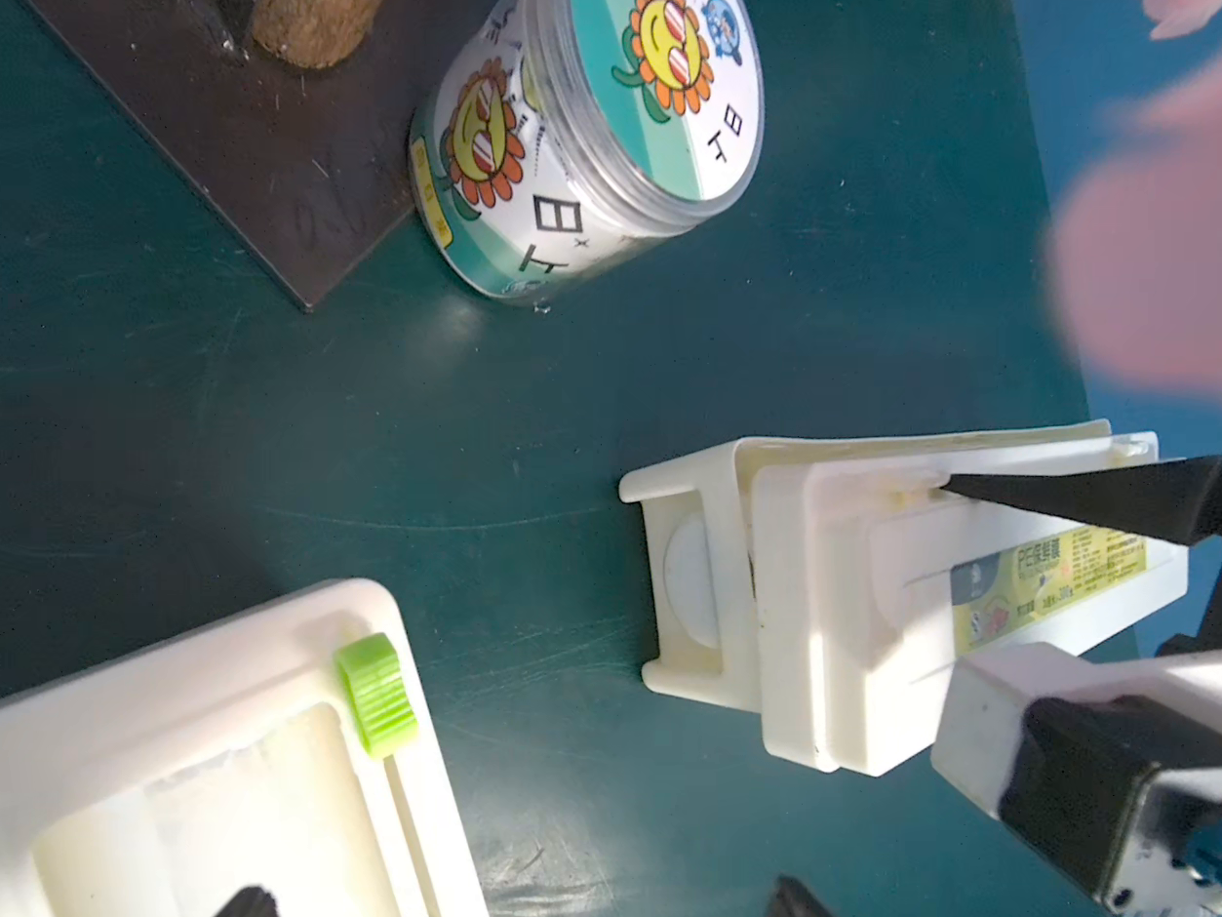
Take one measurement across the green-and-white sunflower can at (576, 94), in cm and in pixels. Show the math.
True span ≈ 8.2 cm
Edges: (482, 26), (729, 205)
Apparent span = √((729 - 482)² + (205 - 26)²) = 305 px
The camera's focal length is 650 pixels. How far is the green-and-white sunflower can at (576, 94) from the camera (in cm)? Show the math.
Distance from the camera = focal length · true span / apparent span = 650 · 8.2 / 305 = 17.5 cm
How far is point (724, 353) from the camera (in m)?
0.306
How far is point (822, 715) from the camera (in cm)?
20.0
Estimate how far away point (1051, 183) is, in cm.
51.3
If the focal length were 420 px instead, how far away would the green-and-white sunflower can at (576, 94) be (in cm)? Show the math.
Distance from the camera = focal length · true span / apparent span = 420 · 8.2 / 305 = 11.3 cm
